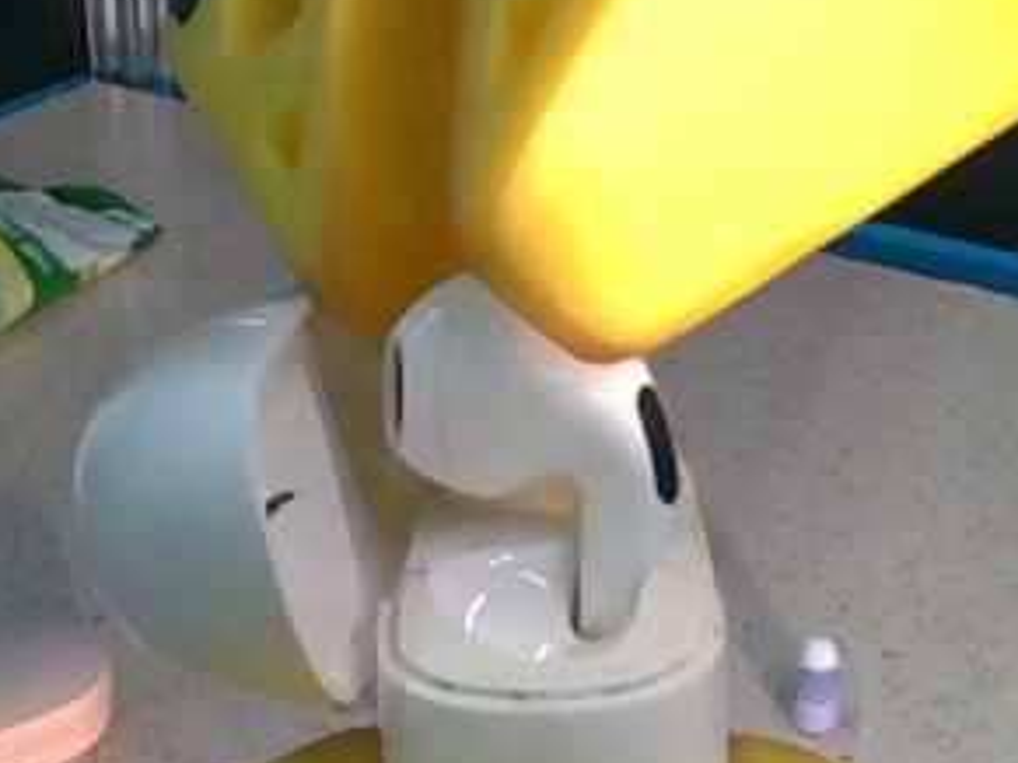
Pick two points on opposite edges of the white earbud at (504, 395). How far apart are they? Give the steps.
Physical size ~ 2.0 cm
Endpoints: (413, 307), (670, 554)
Size in pixels = sqrt((670 - 413)**2 + (554 - 307)**2) = 356 px
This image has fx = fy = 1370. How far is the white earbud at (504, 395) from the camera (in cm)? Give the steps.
Distance = focal length * physical size / size in pixels = 1370 * 2.0 / 356 = 7.7 cm
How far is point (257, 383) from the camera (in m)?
0.072
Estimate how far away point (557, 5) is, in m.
0.075
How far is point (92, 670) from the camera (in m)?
0.363
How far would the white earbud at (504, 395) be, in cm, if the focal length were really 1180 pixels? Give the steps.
Distance = focal length * physical size / size in pixels = 1180 * 2.0 / 356 = 6.6 cm
